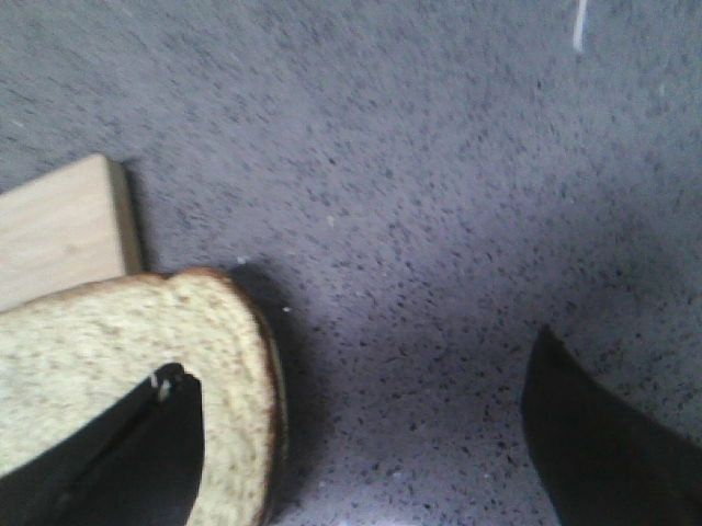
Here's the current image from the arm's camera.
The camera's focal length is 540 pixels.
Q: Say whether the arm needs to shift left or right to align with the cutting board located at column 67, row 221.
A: left
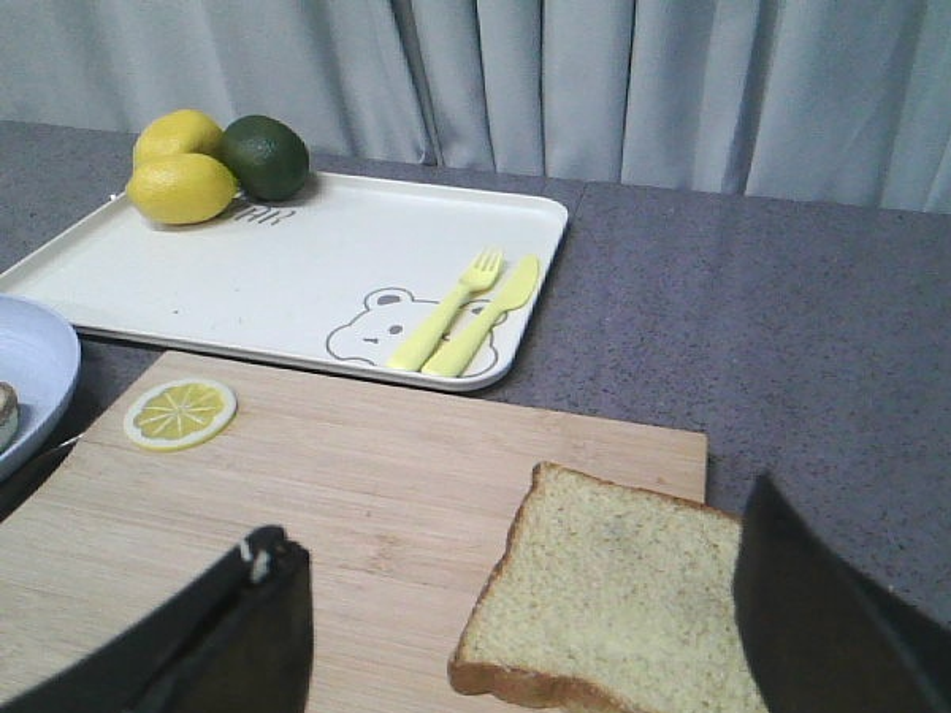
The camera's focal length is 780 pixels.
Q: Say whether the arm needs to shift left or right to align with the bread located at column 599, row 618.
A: right
